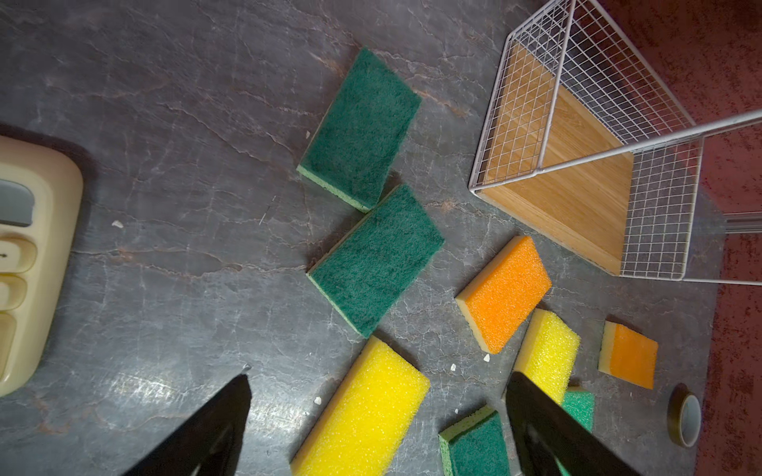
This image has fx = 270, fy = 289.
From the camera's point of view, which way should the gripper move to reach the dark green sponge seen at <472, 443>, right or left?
Right.

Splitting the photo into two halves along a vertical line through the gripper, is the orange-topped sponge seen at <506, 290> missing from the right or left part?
Left.

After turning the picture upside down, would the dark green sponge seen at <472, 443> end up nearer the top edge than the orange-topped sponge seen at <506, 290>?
Yes.

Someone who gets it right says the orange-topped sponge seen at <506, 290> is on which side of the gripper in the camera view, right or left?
Right.

